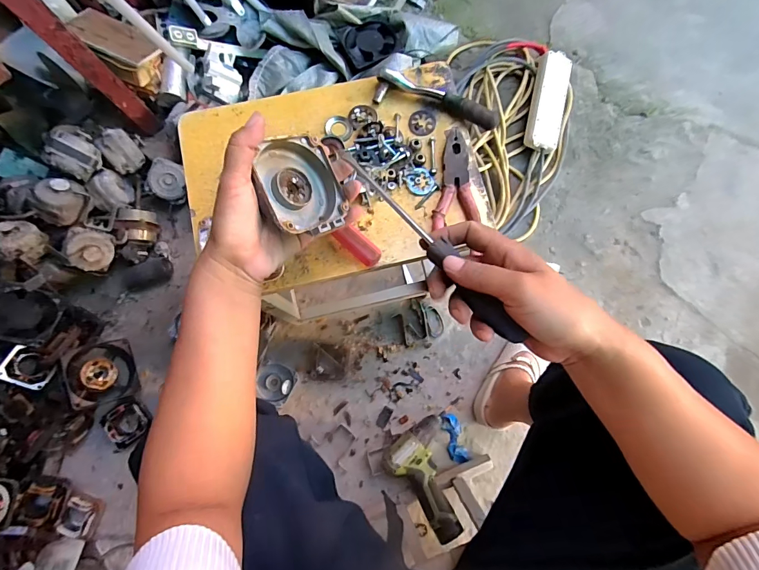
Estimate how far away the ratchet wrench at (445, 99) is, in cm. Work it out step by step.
Edge pixels: (379, 72), (498, 123)
Actual size across the view ~ 15.2 cm
Size in the image = sqrt((498 - 379)**2 + (123 - 72)**2) = 129 px
Focal length ~ 390 px
Depth = focal length * actual size / size in the image = 390 * 15.2 / 129 = 46.0 cm
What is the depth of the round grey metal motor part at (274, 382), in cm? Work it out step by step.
Edge pixels: (277, 363), (277, 406)
Actual size across the view ~ 9.3 cm
Size in the image = 406 - 363 = 43 px
Depth = focal length * actual size / size in the image = 390 * 9.3 / 43 = 84.3 cm
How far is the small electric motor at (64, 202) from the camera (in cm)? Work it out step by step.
Edge pixels: (31, 201), (89, 201)
Actual size across the view ~ 11.6 cm
Size in the image = 89 - 31 = 58 px
Depth = focal length * actual size / size in the image = 390 * 11.6 / 58 = 78.0 cm
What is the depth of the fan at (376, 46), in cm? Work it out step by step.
Edge pixels: (341, 43), (403, 43)
Actual size across the view ~ 14.3 cm
Size in the image = 403 - 341 = 62 px
Depth = focal length * actual size / size in the image = 390 * 14.3 / 62 = 90.0 cm
